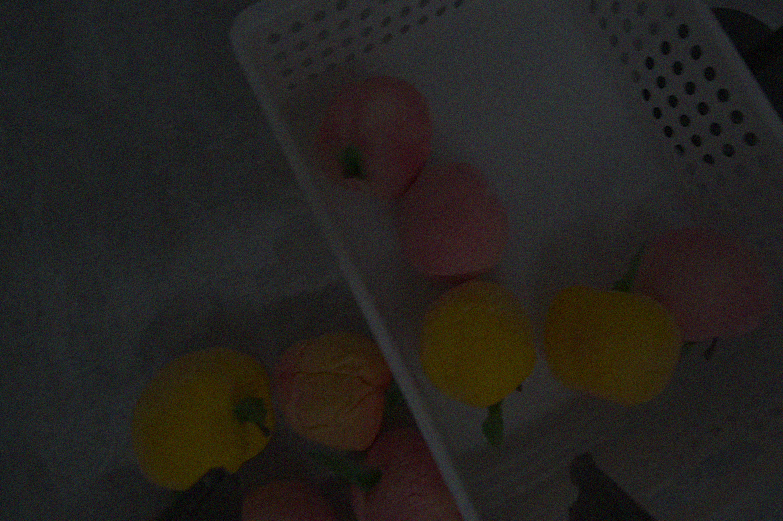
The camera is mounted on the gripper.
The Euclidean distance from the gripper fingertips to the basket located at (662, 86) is 0.29 m.
